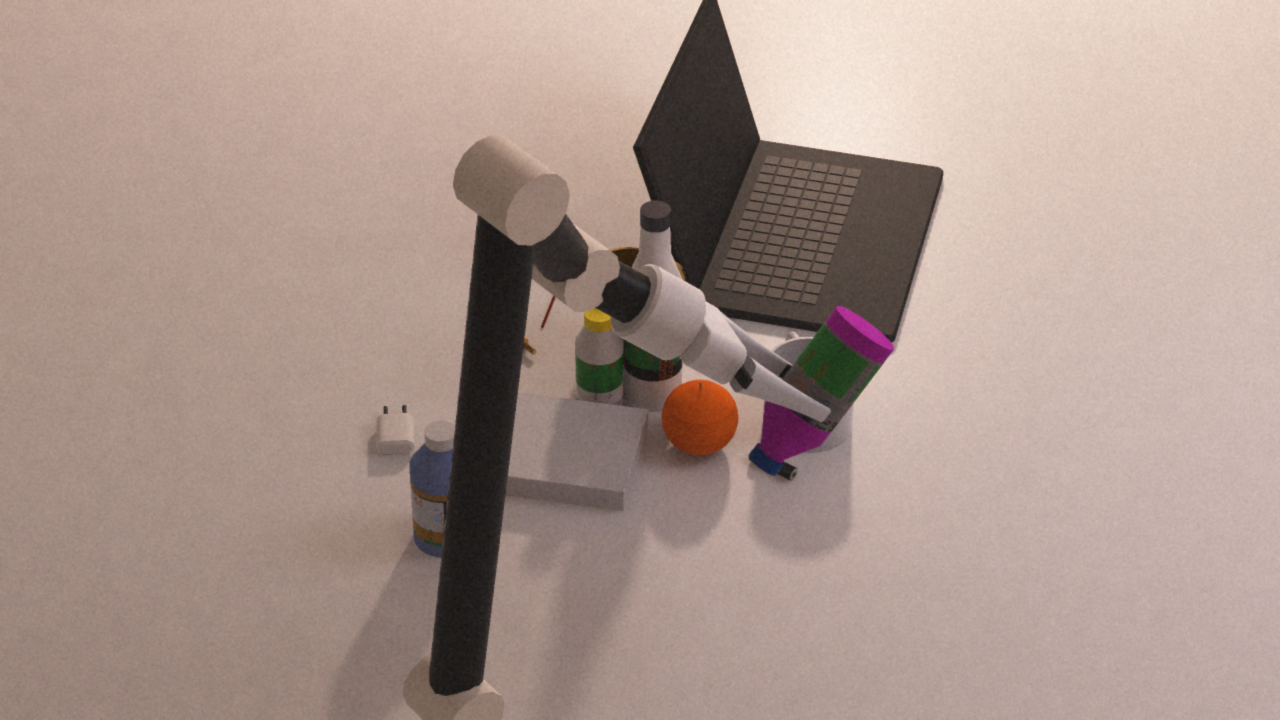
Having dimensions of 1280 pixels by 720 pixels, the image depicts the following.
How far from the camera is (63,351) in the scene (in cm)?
263.9

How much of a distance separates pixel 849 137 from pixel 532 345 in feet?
1.762

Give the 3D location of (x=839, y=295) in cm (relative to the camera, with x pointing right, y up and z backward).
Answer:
(21.4, 6.9, -270.7)

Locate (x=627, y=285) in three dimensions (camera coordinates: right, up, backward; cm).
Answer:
(-1.0, 6.1, -207.8)

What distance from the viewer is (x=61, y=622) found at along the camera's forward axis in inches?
91.57

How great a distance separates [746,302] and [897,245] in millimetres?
200

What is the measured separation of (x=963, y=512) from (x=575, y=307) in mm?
575

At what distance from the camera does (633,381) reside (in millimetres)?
2555

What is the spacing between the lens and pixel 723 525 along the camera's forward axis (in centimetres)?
243.8

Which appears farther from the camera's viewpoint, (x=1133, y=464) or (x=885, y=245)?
(x=885, y=245)

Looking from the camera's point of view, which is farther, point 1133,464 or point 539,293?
point 539,293

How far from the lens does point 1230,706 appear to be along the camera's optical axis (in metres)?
2.256

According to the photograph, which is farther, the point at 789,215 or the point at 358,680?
the point at 789,215

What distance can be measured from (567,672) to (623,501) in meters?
0.223

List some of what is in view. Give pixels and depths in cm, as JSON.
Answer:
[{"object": "laptop", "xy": [776, 202], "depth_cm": 284.0}, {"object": "bottle", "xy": [598, 361], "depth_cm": 251.5}]

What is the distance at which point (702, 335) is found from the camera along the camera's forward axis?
6.896 feet

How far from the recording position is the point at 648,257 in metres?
2.468

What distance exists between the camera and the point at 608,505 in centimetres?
245.1
